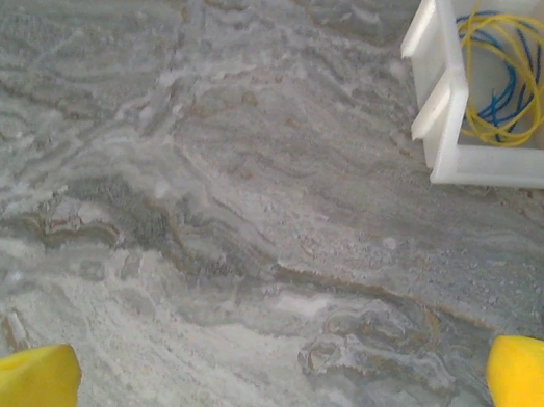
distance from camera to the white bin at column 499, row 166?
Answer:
294 mm.
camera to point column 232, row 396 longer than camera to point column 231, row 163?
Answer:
Nope.
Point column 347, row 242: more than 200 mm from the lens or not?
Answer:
Yep.
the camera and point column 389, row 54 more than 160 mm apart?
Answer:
Yep.
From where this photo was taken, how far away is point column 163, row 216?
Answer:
303 mm.
